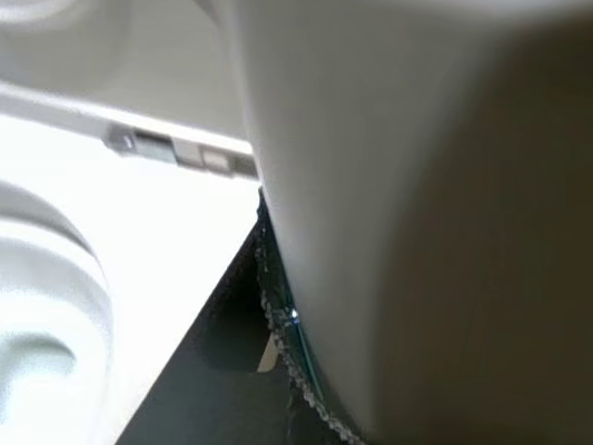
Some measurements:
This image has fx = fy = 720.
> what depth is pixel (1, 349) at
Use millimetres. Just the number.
678
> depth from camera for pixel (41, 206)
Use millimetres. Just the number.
564
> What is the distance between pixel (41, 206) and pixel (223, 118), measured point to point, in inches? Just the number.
6.4
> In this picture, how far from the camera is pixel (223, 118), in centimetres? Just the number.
49.8
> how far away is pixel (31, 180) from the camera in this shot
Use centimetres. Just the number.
56.3
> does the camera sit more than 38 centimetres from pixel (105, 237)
Yes.
